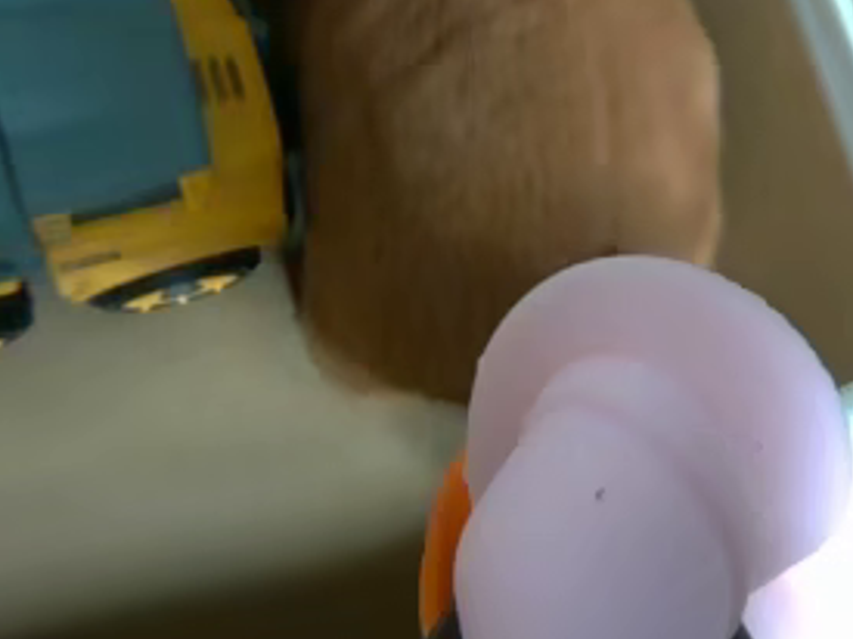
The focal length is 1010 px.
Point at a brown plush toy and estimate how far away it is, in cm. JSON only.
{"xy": [510, 69], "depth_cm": 15.8}
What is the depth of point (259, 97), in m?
0.167
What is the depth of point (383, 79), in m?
0.161
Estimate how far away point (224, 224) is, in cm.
16.2
